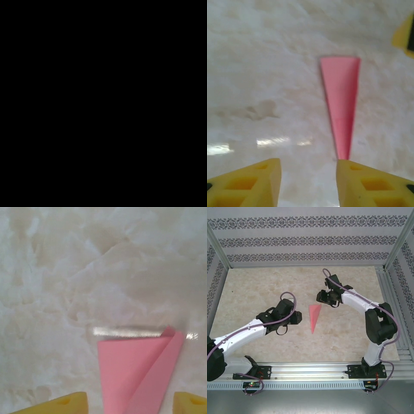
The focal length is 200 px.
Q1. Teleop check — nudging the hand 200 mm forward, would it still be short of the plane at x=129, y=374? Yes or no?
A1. no

